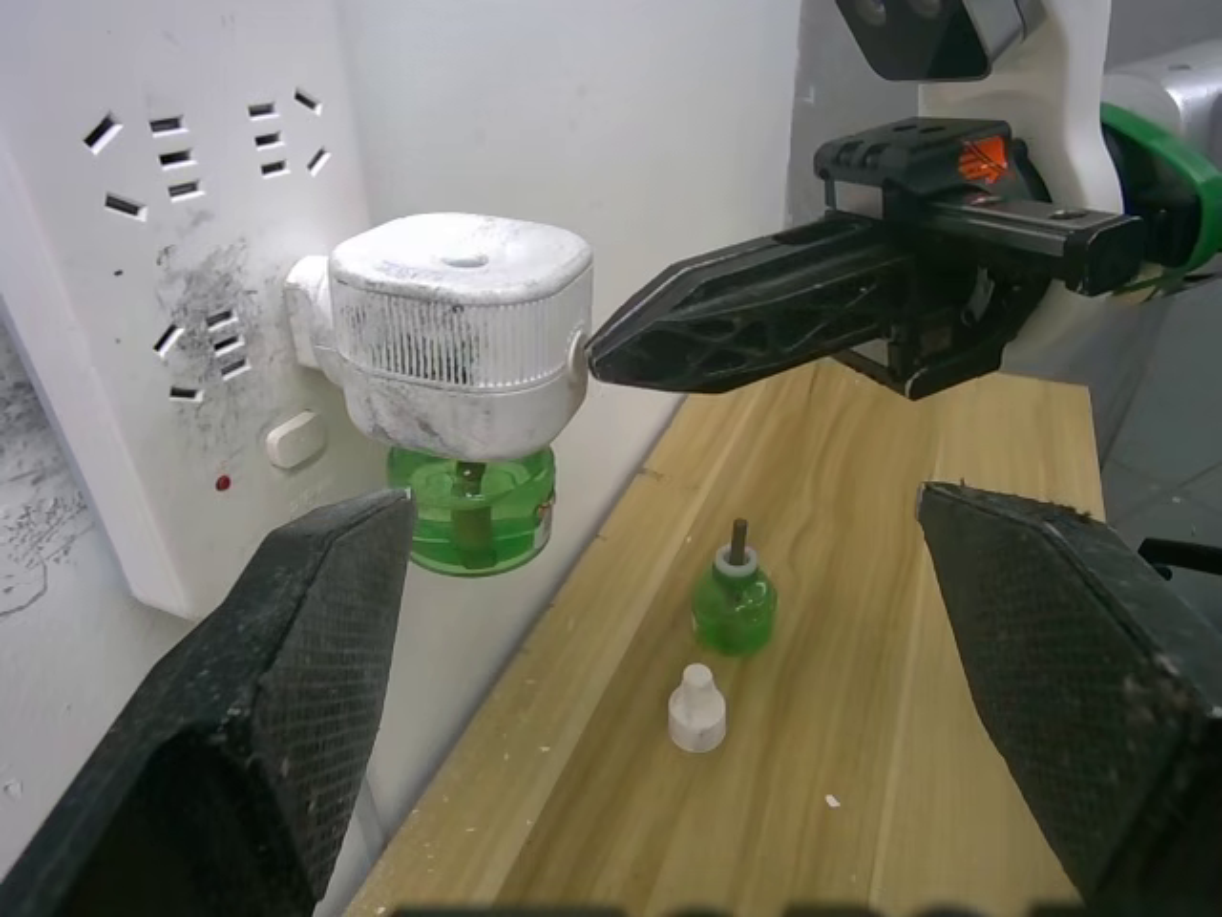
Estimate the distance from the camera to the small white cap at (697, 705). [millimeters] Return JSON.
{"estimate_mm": 345}
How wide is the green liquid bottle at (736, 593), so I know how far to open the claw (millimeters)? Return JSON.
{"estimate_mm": 40}
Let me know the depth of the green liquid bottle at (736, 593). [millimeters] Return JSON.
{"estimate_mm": 380}
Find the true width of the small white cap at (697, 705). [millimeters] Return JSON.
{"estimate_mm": 25}
